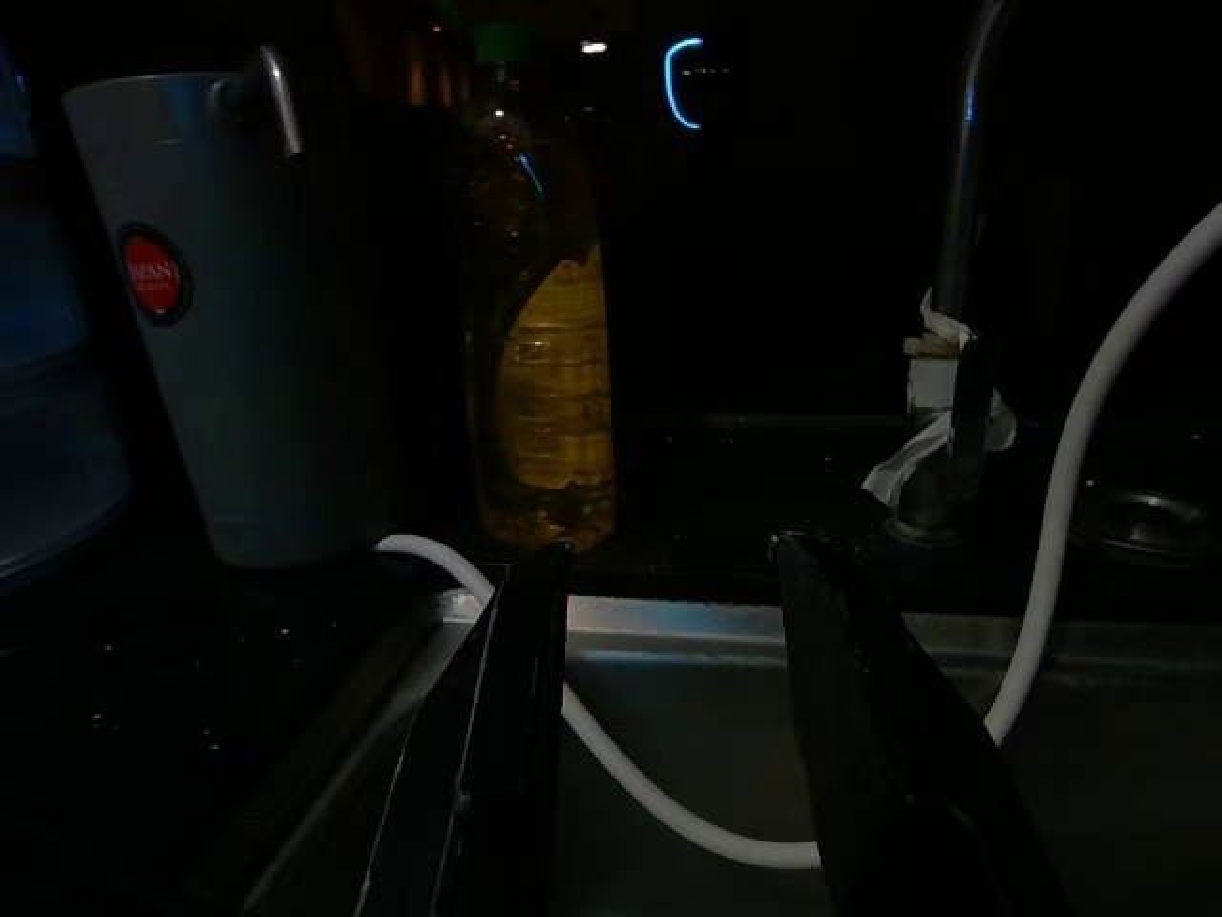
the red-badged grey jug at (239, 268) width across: 11.0 cm
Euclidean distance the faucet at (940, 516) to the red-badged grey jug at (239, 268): 37.0 cm
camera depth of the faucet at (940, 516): 40.4 cm
